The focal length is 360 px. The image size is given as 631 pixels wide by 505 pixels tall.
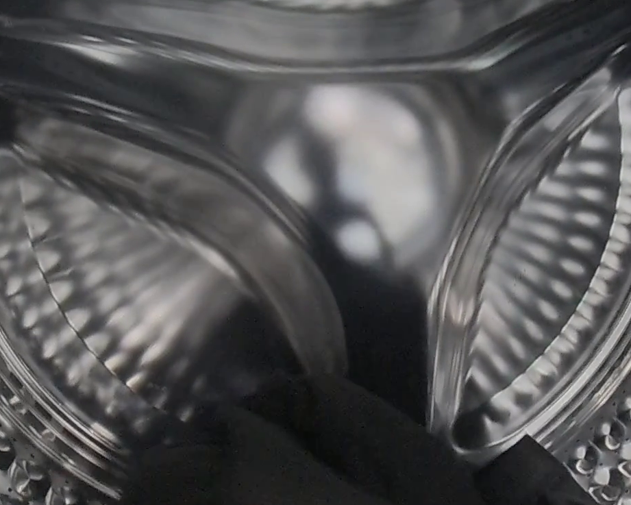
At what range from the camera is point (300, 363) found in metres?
0.170

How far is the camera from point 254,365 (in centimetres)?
17.9

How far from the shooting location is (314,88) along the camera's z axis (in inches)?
5.45

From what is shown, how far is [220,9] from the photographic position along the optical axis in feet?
0.443

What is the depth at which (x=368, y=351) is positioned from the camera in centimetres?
16.4

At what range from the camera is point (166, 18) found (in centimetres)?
13.8
